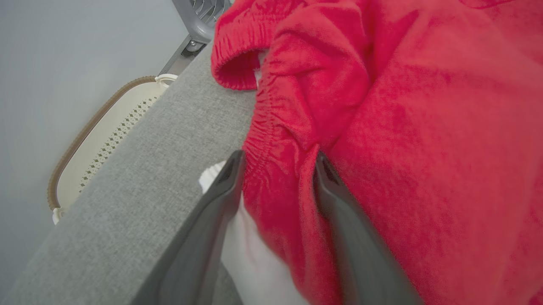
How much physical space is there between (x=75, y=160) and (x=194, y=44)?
0.357 metres

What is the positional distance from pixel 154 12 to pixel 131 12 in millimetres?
50

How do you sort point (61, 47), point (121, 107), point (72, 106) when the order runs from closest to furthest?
point (61, 47) → point (72, 106) → point (121, 107)

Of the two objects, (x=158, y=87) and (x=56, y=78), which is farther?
(x=158, y=87)

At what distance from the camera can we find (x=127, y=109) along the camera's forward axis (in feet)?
1.279

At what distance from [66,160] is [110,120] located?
0.097m

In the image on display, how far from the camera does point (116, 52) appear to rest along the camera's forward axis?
1.172 ft

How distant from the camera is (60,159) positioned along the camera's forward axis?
1.097ft

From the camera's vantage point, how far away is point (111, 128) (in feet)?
1.239

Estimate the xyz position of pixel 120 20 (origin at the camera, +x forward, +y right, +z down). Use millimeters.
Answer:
(344, -263, -218)

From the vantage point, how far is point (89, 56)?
1.056 feet

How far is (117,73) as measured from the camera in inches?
14.66

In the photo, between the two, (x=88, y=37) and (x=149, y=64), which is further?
(x=149, y=64)

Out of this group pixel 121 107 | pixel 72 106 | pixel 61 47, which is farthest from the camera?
pixel 121 107

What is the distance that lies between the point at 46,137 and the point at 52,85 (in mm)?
84

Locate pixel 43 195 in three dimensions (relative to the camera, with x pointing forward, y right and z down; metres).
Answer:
(0.327, -0.388, 0.084)

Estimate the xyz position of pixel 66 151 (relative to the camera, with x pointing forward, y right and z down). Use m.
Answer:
(0.339, -0.354, 0.009)

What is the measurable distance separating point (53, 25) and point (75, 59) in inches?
2.06

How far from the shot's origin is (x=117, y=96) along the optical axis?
0.383 meters

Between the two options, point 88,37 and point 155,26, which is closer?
point 88,37

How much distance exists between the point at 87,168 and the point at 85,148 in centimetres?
3.7

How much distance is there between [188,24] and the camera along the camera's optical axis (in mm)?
470

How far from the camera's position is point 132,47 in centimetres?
38.0
